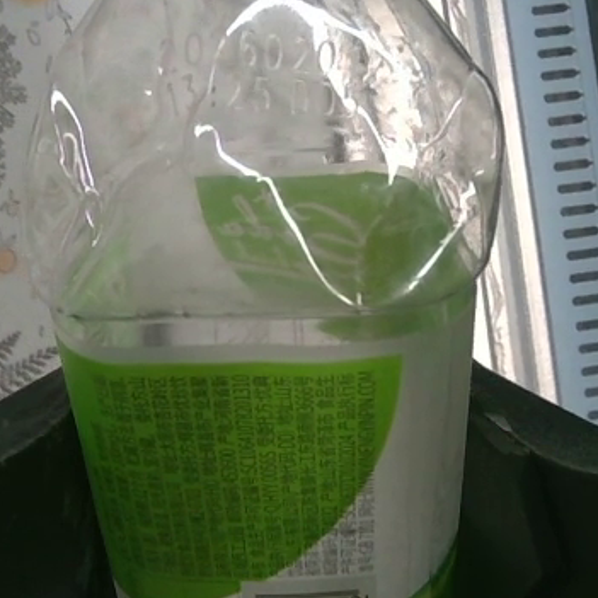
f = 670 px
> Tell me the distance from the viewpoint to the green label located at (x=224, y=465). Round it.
I'd say 3 inches.
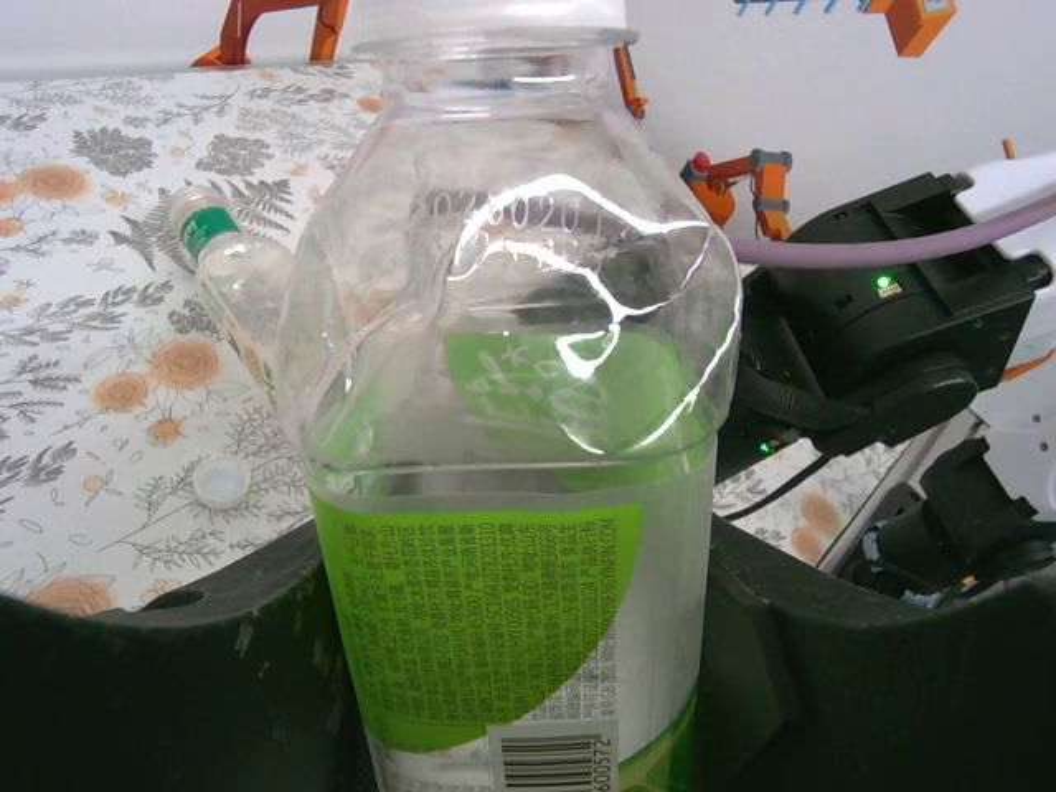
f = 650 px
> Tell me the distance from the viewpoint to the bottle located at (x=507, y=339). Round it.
I'd say 3 inches.
